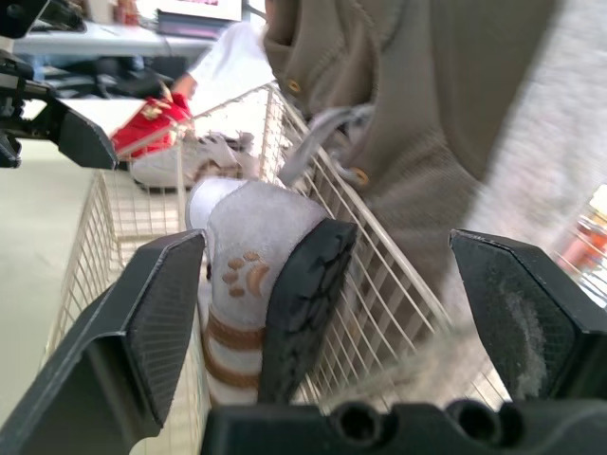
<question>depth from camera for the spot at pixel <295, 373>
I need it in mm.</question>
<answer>Roughly 127 millimeters.</answer>
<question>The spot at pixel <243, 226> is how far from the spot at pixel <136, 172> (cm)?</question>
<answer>Close to 38 centimeters.</answer>
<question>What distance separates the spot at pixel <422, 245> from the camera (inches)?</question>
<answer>Somewhere near 5 inches.</answer>
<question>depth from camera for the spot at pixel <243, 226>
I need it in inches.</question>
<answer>The depth is 5 inches.</answer>
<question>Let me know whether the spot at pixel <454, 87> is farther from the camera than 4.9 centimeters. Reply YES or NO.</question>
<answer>YES</answer>
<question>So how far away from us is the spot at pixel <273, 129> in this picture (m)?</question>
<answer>Roughly 0.32 meters from the viewpoint.</answer>
